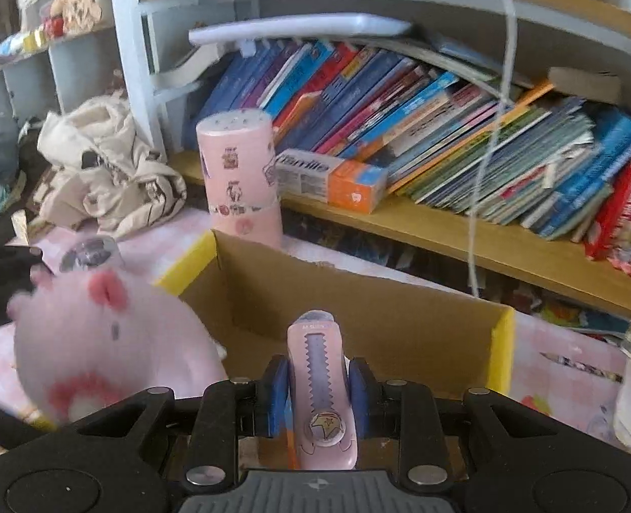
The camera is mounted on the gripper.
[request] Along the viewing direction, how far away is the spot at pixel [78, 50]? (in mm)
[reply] 671 millimetres
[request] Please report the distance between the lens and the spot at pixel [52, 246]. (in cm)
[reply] 49.6 centimetres
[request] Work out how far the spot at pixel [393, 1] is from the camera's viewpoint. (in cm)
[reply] 44.1 centimetres
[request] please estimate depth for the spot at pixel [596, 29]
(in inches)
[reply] 10.2 inches
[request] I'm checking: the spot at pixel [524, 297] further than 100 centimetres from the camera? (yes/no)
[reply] no
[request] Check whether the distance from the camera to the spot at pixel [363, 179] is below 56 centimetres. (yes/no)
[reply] yes
